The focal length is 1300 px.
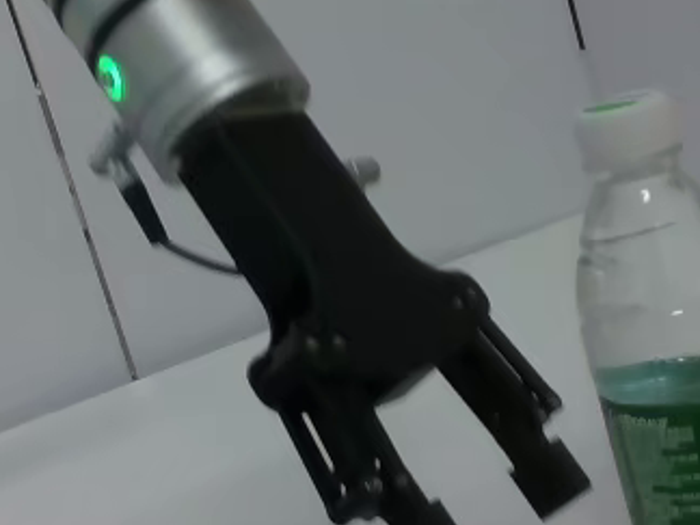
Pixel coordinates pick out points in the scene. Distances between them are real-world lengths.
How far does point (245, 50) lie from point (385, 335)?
0.102 metres

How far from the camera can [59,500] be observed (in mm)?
742

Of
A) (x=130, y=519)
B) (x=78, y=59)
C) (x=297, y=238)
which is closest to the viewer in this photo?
(x=297, y=238)

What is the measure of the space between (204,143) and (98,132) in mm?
524

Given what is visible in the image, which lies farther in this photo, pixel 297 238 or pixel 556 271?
pixel 556 271

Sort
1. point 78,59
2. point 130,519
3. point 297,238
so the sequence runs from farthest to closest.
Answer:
point 78,59 > point 130,519 > point 297,238

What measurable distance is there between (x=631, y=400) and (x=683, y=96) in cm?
50.9

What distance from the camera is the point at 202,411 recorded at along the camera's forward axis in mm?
822

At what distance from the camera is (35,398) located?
0.920 meters

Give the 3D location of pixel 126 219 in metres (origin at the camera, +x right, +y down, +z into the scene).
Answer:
(-0.159, -0.031, 0.922)

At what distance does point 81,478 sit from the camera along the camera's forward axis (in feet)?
2.504

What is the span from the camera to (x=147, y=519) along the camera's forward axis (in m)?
0.679

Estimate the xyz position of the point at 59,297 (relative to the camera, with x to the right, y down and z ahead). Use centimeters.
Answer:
(-20.5, 2.5, 91.6)

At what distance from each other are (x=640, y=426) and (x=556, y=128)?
0.587 metres

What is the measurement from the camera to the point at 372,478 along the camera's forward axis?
37.9cm

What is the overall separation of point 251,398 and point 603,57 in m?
0.381

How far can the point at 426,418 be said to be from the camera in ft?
2.330

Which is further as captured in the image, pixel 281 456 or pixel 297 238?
pixel 281 456

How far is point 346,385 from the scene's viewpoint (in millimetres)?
383

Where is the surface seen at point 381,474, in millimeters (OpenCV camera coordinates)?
(9, 61, 380)

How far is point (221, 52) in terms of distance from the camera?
1.334 feet

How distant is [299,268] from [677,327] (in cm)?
13.1
